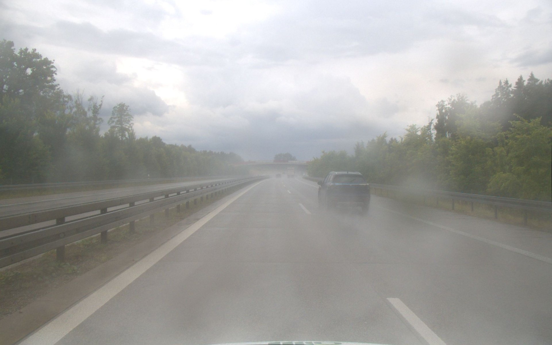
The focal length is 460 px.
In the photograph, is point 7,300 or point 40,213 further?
point 40,213

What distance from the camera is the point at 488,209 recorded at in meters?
20.3

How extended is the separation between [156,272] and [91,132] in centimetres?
4566

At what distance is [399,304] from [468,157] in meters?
22.0

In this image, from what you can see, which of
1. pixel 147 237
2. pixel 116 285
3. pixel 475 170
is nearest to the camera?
pixel 116 285

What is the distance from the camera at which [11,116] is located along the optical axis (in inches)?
1347

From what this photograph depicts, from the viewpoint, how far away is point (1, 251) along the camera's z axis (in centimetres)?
516

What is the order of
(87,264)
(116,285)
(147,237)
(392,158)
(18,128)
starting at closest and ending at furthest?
(116,285) → (87,264) → (147,237) → (18,128) → (392,158)

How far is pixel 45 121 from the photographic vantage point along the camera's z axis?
4057 cm

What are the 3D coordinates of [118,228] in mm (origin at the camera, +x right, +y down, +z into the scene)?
(-4698, 1625, 13458)

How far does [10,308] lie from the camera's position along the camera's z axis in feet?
17.3

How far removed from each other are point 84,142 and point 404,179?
107ft

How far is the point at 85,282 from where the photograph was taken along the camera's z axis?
6866 millimetres

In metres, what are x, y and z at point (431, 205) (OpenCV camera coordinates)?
(7.63, 1.72, 23.42)

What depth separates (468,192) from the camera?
27.6 m

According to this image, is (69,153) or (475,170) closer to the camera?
(475,170)

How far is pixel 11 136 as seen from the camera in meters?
33.7

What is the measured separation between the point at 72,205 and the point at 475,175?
24.3 metres

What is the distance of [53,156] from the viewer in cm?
4132

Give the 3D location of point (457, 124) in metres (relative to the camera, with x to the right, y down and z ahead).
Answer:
(10.83, -2.65, 28.43)

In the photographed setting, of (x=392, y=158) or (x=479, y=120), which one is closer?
(x=479, y=120)

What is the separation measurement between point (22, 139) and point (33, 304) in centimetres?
3328

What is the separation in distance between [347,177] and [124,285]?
11.3 meters
